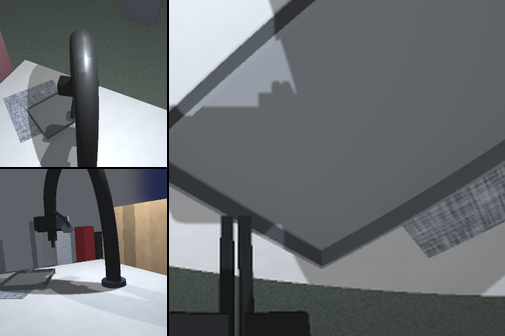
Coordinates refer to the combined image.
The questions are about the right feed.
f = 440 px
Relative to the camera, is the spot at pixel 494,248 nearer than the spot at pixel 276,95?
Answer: no
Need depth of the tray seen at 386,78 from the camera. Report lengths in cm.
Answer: 25.2 cm
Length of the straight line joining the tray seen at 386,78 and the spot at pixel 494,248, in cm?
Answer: 26.6 cm
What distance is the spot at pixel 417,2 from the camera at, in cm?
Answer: 21.9 cm
